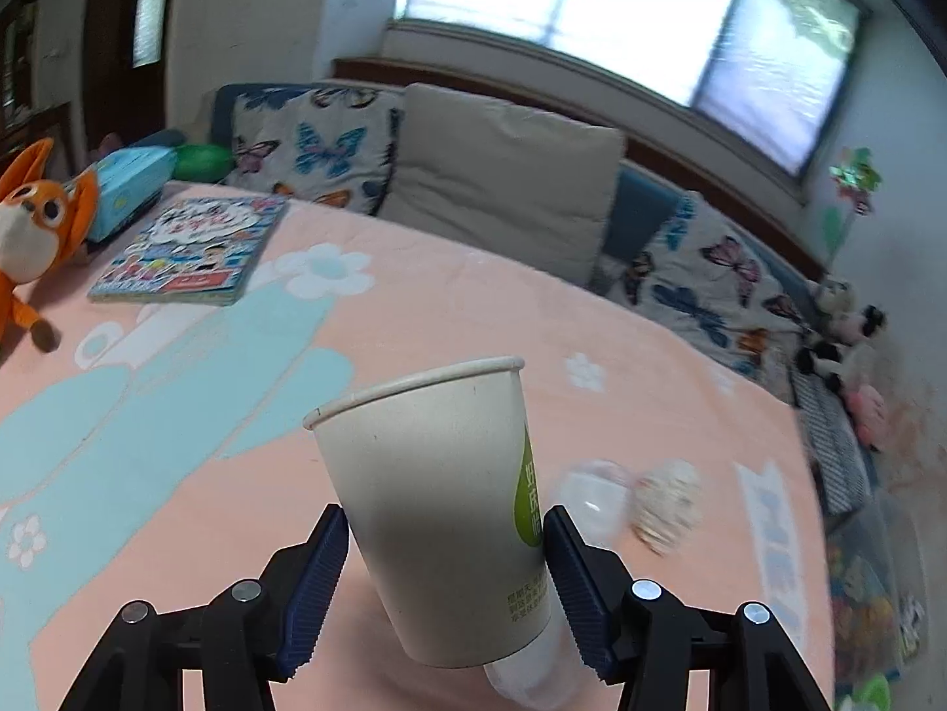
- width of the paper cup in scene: 5.2 cm.
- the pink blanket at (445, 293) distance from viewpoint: 36.7 cm.
